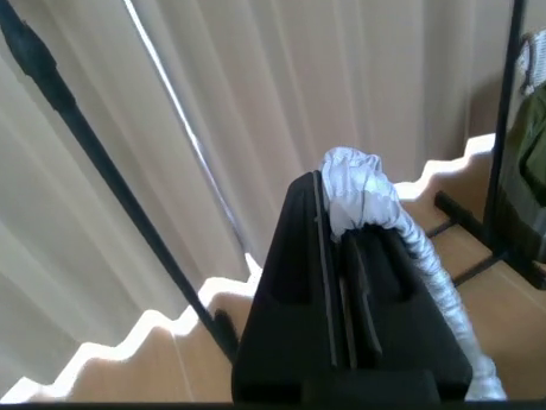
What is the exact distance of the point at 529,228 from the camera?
0.852 metres

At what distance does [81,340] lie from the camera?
1052mm

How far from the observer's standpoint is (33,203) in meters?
0.790

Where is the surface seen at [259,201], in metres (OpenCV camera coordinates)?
(-0.034, -0.011, 1.000)

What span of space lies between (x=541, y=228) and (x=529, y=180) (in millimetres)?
205

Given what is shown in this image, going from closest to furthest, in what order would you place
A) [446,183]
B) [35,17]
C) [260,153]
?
[35,17], [260,153], [446,183]

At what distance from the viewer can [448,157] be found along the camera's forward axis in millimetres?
1202

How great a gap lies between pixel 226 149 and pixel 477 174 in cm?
81.9

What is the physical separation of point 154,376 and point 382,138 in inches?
34.18

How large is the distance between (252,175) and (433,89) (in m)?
0.549

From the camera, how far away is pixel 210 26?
730mm

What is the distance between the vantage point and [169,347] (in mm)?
1064

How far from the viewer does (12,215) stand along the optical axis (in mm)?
784

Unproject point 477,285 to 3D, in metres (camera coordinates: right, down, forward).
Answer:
(0.515, 0.203, 0.941)

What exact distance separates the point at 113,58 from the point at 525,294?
1021mm

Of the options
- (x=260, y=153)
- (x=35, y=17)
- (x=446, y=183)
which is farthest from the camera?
(x=446, y=183)

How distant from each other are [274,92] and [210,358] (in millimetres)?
685

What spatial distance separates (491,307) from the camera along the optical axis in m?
0.892

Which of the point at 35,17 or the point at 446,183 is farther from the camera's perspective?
the point at 446,183

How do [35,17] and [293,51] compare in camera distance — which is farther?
[293,51]

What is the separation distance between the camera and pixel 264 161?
0.938 meters

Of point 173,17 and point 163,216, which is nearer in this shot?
point 173,17

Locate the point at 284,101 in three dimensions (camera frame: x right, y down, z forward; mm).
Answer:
(26, -234, 868)
